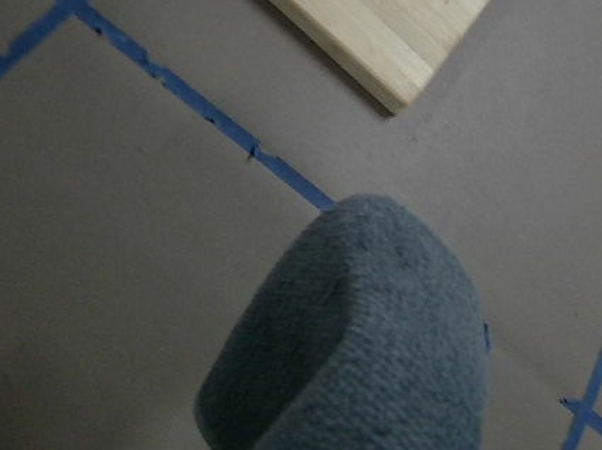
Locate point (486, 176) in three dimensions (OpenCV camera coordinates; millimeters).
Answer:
(122, -32, 423)

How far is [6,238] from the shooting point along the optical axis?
320 millimetres

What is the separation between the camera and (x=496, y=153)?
0.430 meters

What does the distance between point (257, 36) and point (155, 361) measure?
0.630 feet

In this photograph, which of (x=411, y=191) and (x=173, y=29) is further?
(x=411, y=191)

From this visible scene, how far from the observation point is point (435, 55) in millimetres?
412

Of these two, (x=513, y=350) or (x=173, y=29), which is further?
(x=513, y=350)

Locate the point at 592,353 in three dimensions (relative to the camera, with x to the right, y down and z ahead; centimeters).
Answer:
(19.2, 8.5, 42.6)

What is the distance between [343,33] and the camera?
0.391 meters

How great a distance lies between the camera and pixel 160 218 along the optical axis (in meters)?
0.345

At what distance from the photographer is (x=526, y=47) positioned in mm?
459

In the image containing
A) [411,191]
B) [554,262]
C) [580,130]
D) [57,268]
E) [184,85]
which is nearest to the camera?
[57,268]

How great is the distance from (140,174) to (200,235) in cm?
4.4

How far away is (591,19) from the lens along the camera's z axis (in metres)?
0.490

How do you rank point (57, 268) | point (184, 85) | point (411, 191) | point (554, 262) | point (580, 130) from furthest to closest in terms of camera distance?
point (580, 130) → point (554, 262) → point (411, 191) → point (184, 85) → point (57, 268)

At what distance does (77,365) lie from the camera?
32.0 cm

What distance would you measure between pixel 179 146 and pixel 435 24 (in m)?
0.187

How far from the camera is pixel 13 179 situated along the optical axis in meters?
0.326

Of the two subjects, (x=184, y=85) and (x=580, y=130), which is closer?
(x=184, y=85)

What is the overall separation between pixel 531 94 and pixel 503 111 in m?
0.031

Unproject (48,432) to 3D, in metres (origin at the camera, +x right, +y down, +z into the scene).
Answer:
(-0.112, 0.092, 0.311)

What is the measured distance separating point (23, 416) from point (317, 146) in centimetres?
20.2

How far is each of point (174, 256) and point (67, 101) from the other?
0.317 ft
